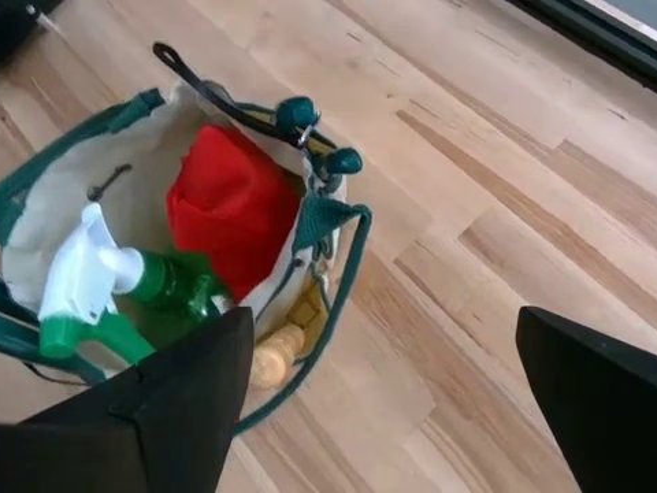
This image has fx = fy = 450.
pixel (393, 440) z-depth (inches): 12
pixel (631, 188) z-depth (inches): 12
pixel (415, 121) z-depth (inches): 14
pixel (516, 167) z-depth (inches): 13
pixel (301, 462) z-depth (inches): 13
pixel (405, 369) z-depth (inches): 12
